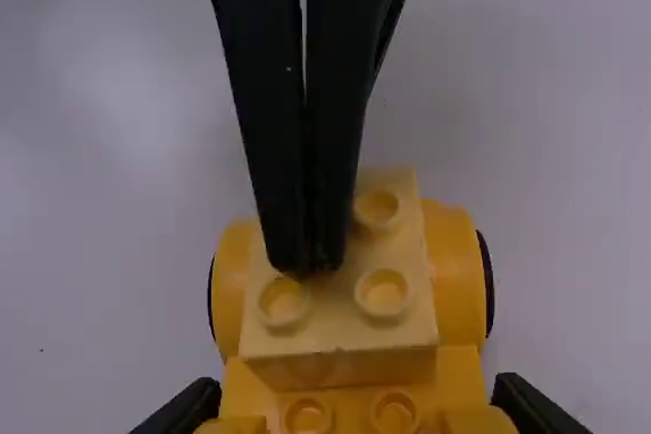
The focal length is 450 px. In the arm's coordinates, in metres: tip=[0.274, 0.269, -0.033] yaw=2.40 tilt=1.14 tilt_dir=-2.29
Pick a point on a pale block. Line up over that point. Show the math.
Pale block: at (334, 323)
Going straight down, the gripper lands at: (361, 402)
Offset right in the picture: about -0.003 m
Offset up in the picture: about 0.003 m
Picture right, in the arm's axes = (cos(yaw), sin(yaw)) = (cos(2.40), sin(2.40)) = (-0.737, 0.675)
Picture up, in the arm's axes = (-sin(yaw), cos(yaw)) = (-0.675, -0.737)
Move = offset right * picture right + offset up * picture up = -0.003 * (-0.737, 0.675) + 0.003 * (-0.675, -0.737) = (0.000, -0.004) m
New position = tip + move = (0.274, 0.269) + (0.000, -0.004) = (0.274, 0.265) m
Distance to move = sqrt(0.000^2 + (-0.004)^2) = 0.004 m
Lined up before moving (within 0.02 m)? 0.004 < 0.02, so yes
